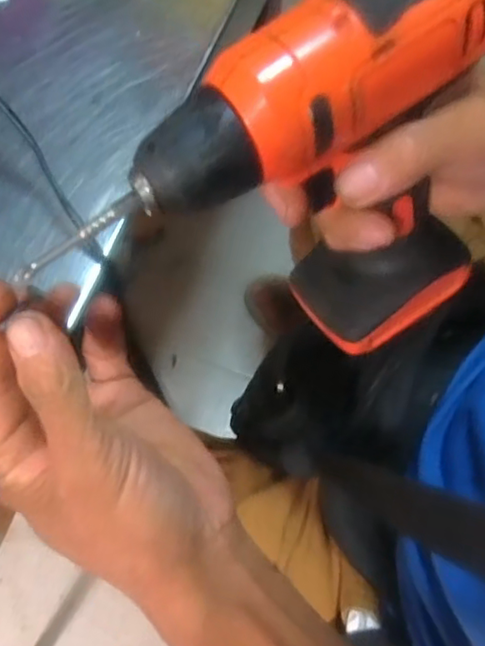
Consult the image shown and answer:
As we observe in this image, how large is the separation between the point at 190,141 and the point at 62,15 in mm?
270

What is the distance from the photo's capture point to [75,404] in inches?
8.00

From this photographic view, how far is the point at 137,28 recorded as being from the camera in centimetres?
38.1

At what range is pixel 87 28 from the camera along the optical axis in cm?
38.0

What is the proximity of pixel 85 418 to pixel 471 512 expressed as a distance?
0.587ft

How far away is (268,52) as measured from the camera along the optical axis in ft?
0.618

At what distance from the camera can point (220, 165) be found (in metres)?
0.193

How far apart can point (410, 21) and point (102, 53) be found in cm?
24.2

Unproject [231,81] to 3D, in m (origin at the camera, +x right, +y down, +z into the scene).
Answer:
(-0.005, -0.079, 0.190)

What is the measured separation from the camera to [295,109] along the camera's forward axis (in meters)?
0.191

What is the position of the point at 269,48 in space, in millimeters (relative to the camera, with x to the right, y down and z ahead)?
(7, -88, 189)

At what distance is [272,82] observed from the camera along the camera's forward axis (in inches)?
7.42

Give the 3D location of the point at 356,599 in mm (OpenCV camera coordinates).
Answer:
(75, 192, 405)

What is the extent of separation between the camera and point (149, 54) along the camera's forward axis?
0.371 meters

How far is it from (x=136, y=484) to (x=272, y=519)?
0.847 ft

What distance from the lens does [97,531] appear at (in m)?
0.206

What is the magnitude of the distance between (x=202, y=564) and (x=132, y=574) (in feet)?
0.087

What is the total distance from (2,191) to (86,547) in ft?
0.735
